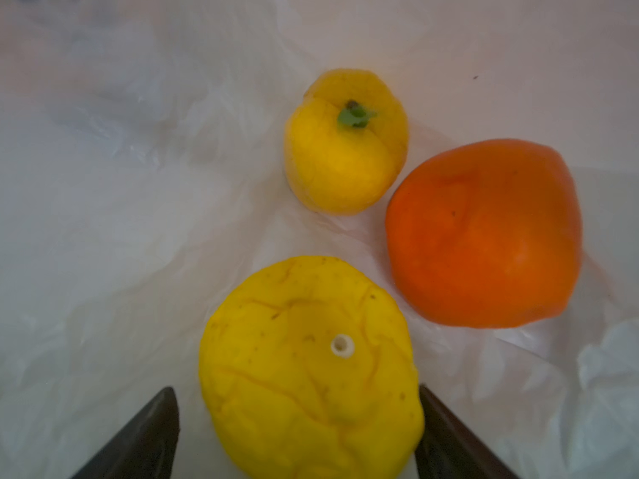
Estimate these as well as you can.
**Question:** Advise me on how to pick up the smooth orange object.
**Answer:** Grip it gently around its sides so it doesn't bruise or roll away.

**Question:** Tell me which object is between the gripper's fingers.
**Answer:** The larger, creased yellow one

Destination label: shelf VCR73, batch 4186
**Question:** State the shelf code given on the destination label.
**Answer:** VCR73

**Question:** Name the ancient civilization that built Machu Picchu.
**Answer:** The Inca

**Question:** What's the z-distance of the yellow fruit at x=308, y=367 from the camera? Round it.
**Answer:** 7 cm.

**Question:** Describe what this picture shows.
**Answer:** Two yellow fruit-like objects and a smooth orange one rest on a crinkled whitish sheet, with the larger yellow one between two dark gripper fingers.

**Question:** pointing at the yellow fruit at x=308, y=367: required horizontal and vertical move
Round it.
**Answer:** 0 cm to the right, then 3 cm up.

